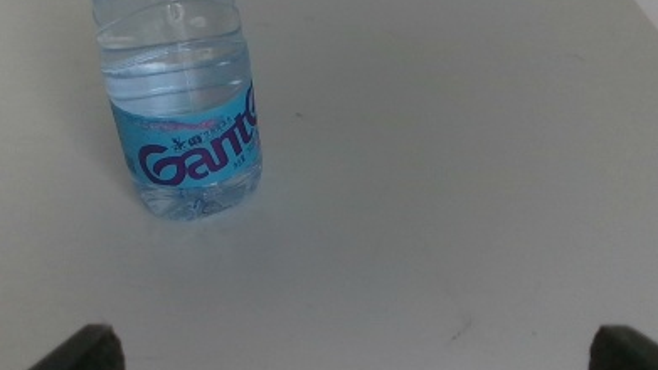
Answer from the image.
How far is the spot at [610, 115] from the spot at [340, 239] in inches? Answer in JSON. -> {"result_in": 7.2}
Of the spot at [497, 84] and the spot at [159, 256], which has the smaller depth? Answer in JSON. -> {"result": "spot at [159, 256]"}
is the spot at [66, 52] closer than 30 inches to the camera
Answer in JSON. -> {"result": true}
